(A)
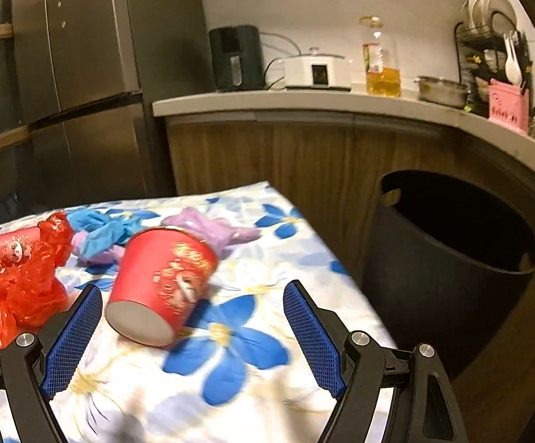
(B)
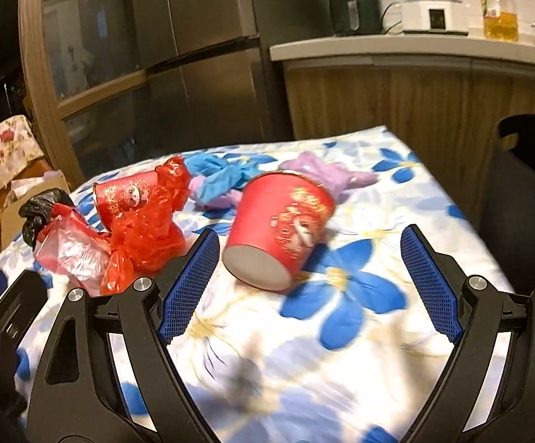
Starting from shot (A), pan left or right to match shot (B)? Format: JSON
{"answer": "left"}
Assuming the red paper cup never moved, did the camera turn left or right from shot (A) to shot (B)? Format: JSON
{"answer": "left"}
